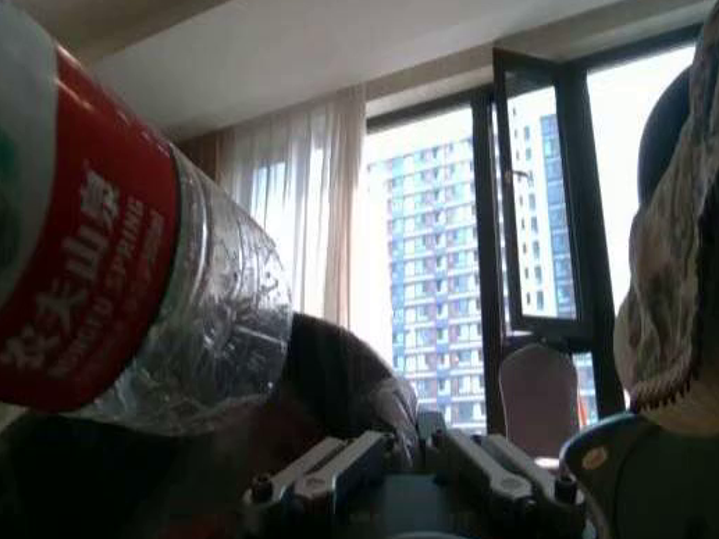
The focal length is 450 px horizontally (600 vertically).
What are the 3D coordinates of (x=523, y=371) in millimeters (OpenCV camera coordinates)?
(854, 400, 2319)

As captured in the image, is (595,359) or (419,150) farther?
(419,150)

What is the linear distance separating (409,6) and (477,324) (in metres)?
1.418

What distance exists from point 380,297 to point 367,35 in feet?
3.968

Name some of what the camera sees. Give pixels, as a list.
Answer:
- bottle [78, 285]

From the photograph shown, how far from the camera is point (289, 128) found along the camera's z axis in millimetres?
3382

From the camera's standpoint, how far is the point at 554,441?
214.9cm

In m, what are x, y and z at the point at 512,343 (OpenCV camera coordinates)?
(0.882, 0.322, 2.576)

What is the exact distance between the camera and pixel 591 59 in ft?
9.102

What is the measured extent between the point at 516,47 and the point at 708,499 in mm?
2097

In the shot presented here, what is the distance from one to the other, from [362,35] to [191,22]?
97.0 centimetres

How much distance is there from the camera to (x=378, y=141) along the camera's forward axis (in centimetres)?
327.4

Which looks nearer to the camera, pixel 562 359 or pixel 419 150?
pixel 562 359

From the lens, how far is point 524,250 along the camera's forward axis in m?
2.523

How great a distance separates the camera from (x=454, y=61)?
2861 mm

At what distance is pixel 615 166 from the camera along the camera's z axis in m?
2.617

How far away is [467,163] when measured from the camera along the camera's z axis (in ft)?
9.741
